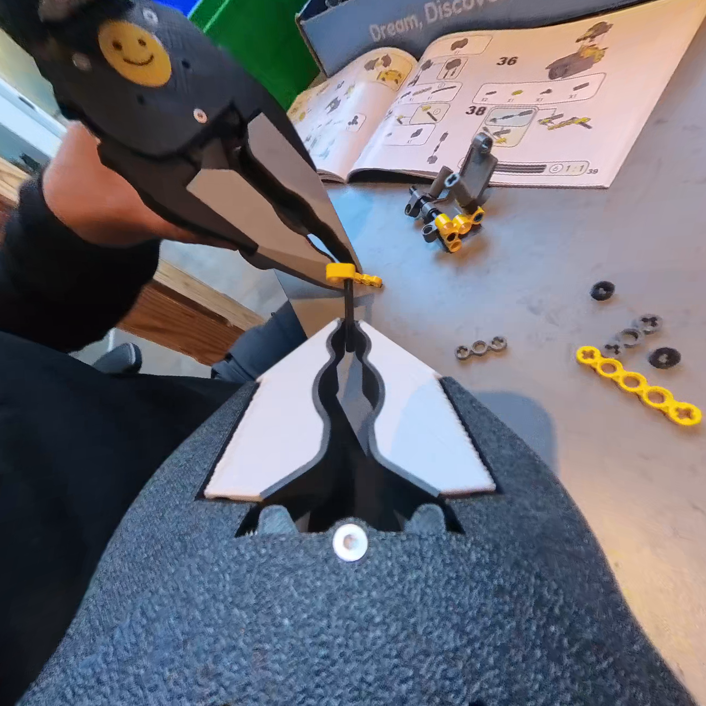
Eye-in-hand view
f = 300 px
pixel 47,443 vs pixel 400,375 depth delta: 6 centimeters
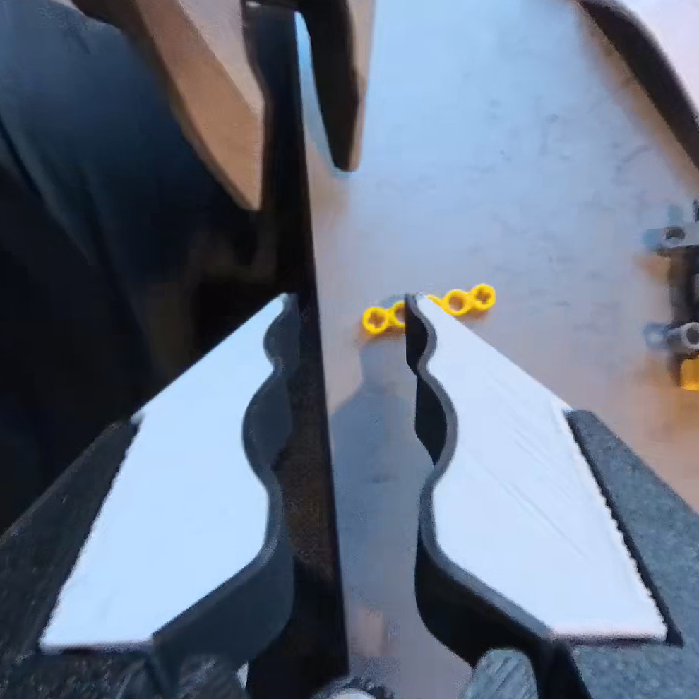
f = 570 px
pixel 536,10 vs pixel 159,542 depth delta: 12 centimeters
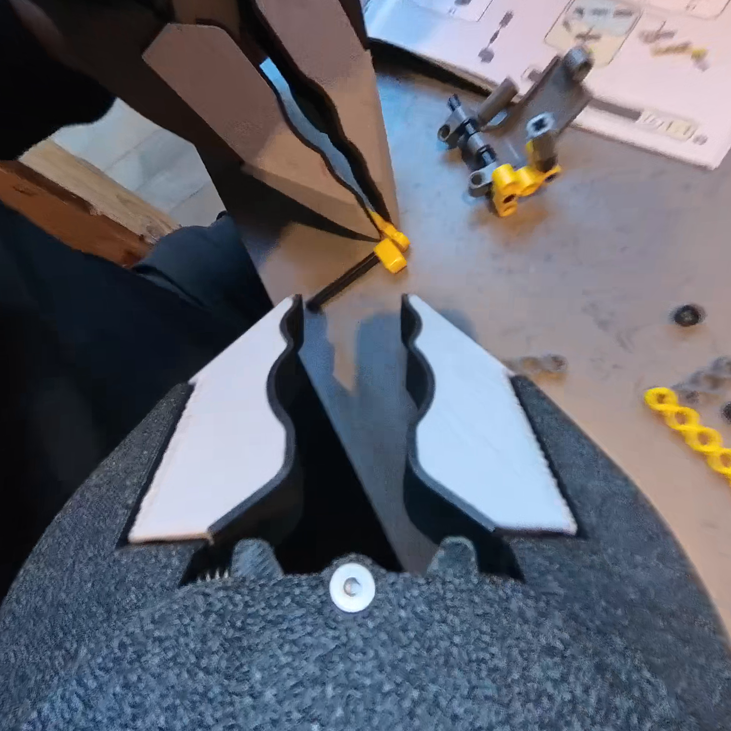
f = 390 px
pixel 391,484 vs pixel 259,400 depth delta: 7 centimeters
